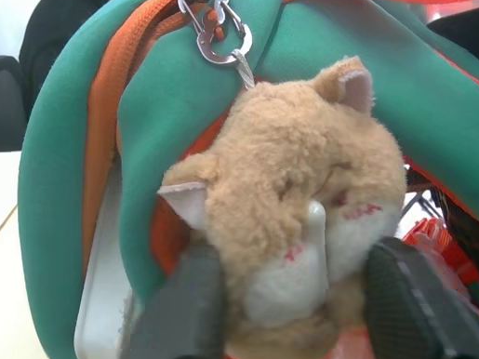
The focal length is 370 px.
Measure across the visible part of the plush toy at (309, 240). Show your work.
Physical size ≈ 6.6 cm
Endpoints: (246, 91), (348, 329)
Apparent size = sqrt((348 - 246)^2 + (329 - 91)^2) = 259 px
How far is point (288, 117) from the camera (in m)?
0.084
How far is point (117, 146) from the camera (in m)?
0.105
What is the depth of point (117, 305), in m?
0.108
